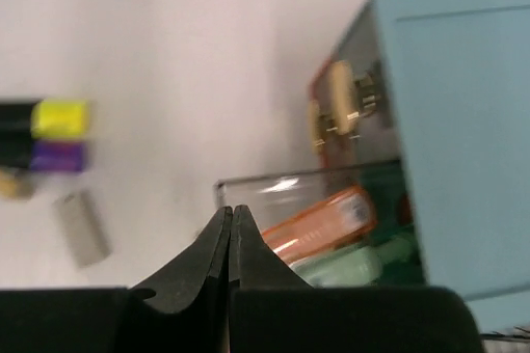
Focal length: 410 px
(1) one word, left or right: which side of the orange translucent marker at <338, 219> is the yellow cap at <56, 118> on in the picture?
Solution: left
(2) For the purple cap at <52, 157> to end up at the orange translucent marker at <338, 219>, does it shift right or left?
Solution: right
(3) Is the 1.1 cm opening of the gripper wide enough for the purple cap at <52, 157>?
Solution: No
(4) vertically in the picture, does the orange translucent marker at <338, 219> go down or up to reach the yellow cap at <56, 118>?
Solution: up
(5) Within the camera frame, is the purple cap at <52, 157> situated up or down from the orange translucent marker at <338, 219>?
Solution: up
